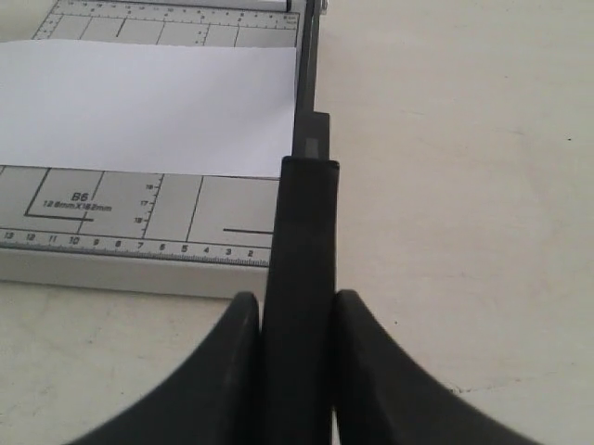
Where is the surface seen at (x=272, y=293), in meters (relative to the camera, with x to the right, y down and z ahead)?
(-0.005, 0.021, 0.108)

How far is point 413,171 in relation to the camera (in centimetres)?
28.6

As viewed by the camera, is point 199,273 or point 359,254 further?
point 359,254

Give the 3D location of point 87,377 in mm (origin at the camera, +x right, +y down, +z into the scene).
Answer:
(-95, 80, 211)

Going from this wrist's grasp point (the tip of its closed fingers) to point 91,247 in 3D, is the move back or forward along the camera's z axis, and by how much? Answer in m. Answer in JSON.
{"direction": "forward", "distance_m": 0.088}

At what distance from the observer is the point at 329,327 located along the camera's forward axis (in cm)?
9.8

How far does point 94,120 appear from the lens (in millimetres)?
255

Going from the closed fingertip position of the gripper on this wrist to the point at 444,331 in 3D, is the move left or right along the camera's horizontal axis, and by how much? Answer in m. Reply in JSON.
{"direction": "right", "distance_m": 0.074}

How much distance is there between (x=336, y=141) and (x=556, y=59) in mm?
194

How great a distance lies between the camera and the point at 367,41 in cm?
36.6

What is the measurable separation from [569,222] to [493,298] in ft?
0.240

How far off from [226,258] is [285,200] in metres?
0.092

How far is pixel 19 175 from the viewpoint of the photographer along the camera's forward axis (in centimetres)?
23.2

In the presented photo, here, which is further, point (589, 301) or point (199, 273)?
point (589, 301)

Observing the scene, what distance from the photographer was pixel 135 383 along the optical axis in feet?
0.690

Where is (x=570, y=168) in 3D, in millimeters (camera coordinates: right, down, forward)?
(172, -22, 290)

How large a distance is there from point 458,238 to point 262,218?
0.115 m

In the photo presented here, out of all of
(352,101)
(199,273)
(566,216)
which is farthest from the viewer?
(352,101)

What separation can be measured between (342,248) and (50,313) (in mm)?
152

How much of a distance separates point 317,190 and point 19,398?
0.583 feet

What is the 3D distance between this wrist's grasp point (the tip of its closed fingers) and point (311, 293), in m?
0.017

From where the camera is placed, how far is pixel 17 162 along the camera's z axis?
0.236 m

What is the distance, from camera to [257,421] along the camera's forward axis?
64 mm

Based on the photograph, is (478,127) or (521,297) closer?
(521,297)

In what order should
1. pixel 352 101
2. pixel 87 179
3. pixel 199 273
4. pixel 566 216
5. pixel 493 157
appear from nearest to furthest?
pixel 199 273
pixel 87 179
pixel 566 216
pixel 493 157
pixel 352 101

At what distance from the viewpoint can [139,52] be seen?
0.292 m

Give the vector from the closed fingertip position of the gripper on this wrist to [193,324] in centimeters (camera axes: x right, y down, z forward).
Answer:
(-5.0, 2.8, 10.6)
